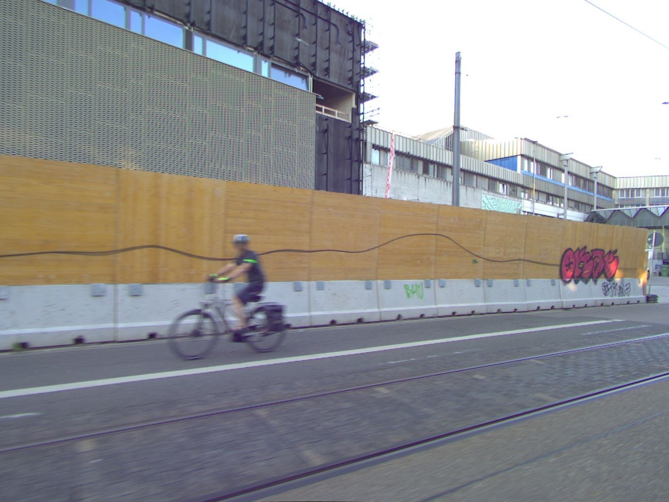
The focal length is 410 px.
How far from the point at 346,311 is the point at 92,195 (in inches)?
229

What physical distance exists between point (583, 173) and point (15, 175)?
75.0 metres

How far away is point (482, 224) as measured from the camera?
41.5 ft

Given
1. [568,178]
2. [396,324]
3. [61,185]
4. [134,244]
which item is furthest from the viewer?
[568,178]

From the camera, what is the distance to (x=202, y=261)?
318 inches

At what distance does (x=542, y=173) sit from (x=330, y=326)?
185 ft

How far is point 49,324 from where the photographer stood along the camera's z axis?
666cm

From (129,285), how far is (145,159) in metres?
16.7

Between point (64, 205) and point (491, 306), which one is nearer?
point (64, 205)

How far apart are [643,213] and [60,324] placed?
72.1 meters

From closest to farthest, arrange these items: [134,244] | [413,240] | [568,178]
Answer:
[134,244] → [413,240] → [568,178]

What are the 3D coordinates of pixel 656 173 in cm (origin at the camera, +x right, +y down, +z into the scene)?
(5523, -1275, 7349)

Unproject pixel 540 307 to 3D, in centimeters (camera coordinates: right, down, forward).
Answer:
(682, 181, 1402)

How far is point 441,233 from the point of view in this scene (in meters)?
11.8

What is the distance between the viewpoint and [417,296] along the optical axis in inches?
442

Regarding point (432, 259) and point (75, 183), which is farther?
point (432, 259)

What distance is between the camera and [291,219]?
30.0 ft

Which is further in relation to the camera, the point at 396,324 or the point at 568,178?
the point at 568,178

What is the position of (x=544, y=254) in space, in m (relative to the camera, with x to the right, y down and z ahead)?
(7.19, 0.14, 14.50)

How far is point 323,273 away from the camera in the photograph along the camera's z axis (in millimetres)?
9694

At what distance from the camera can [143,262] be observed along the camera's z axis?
7.49m

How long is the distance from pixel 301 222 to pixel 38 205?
16.2 feet

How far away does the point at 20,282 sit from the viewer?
21.3ft
